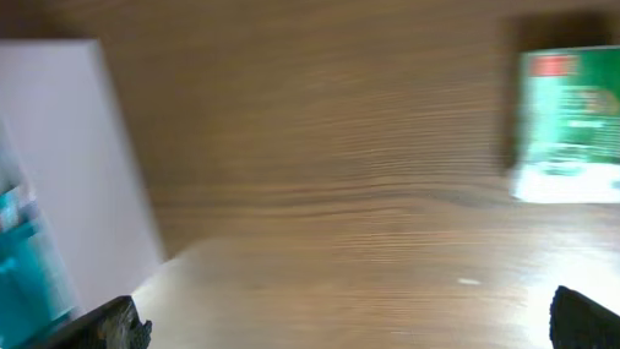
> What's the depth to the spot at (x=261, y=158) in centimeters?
About 29.9 centimeters.
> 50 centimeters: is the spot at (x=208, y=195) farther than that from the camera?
No.
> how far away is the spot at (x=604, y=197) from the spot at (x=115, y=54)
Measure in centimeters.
About 34.2 centimeters.
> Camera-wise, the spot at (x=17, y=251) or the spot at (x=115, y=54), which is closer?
The spot at (x=17, y=251).
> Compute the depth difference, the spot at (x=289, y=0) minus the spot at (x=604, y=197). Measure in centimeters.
About 3.8 centimeters.
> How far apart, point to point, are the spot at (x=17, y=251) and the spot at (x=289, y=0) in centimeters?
About 23.3 centimeters.
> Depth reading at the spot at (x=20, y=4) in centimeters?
About 31.1 centimeters.
